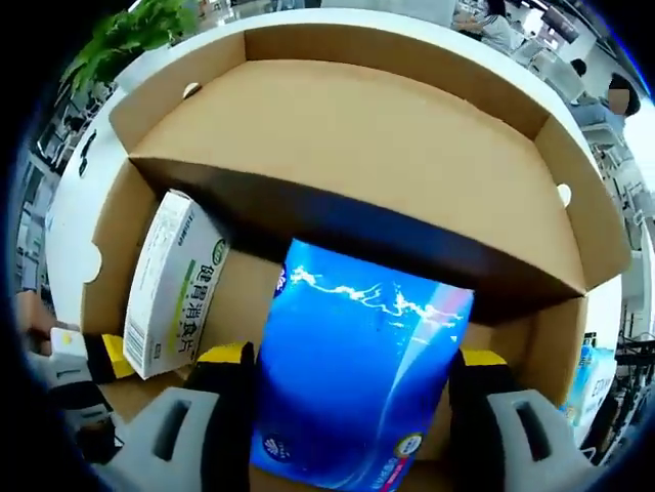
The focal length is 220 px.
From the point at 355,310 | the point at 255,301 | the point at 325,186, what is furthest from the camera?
the point at 255,301

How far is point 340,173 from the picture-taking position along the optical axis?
2.94 inches

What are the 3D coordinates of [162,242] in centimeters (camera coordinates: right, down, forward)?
(-10.1, -0.5, 9.1)

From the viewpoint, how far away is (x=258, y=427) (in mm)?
76

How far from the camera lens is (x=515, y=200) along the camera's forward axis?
0.08 m

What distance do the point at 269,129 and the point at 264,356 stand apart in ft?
0.35

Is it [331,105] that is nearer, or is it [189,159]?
[189,159]

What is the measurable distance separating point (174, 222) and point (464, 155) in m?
0.16

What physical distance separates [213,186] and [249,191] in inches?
0.93

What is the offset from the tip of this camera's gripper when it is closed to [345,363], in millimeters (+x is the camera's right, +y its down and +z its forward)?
(-9, -5, -40)

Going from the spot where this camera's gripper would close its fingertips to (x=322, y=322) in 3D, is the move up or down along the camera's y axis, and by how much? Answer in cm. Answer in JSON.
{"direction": "up", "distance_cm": 2.3}

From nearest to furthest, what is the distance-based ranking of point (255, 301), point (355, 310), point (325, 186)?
point (325, 186) → point (355, 310) → point (255, 301)

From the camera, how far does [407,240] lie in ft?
0.28

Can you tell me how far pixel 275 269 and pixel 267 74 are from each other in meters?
0.15

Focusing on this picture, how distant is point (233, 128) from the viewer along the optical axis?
84 mm

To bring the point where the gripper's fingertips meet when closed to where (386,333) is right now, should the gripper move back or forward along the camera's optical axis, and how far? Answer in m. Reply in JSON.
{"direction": "back", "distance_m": 0.035}

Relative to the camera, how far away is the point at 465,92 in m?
0.12

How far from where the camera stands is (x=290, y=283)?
0.327 ft

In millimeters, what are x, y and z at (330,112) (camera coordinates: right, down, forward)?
(-5, -69, 93)

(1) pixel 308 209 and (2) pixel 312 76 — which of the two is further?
(2) pixel 312 76

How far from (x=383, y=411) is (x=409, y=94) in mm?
185

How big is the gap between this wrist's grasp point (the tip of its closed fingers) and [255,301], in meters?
0.08

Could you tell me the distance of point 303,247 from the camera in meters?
0.10

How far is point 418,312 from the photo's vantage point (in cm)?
9.6

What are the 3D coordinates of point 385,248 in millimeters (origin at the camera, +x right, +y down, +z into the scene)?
(21, -1, 100)

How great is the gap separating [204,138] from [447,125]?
13.3 cm
